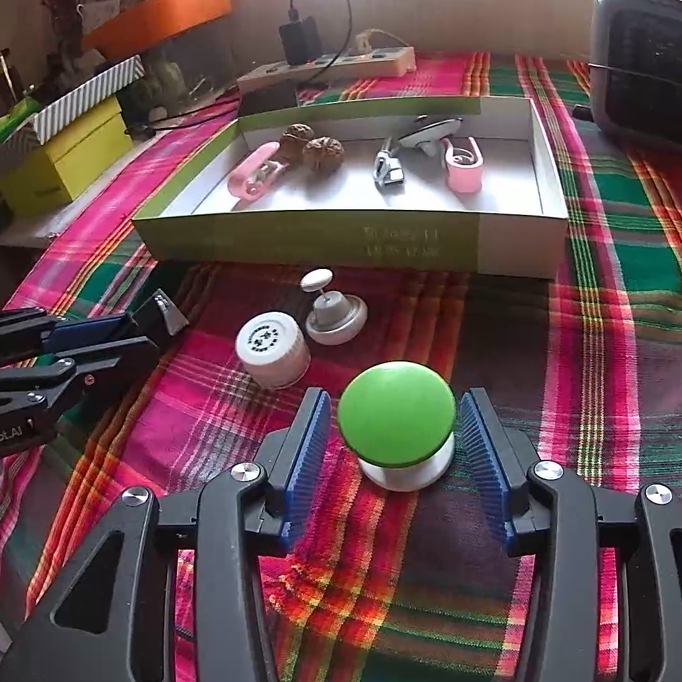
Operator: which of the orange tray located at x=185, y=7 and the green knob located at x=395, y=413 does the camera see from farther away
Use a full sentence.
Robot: Between the orange tray located at x=185, y=7 and the green knob located at x=395, y=413, the object deeper in the scene is the orange tray.
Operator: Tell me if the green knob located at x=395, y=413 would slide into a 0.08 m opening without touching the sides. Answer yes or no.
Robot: Yes.
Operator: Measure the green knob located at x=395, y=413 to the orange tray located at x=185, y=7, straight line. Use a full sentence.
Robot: The vector from the green knob located at x=395, y=413 to the orange tray located at x=185, y=7 has a length of 64 cm.
